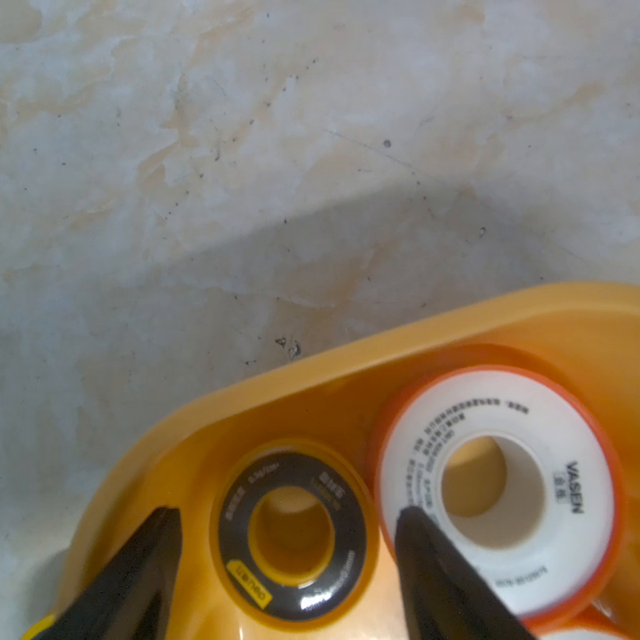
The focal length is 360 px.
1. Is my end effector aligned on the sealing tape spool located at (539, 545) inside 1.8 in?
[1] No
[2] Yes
[1] No
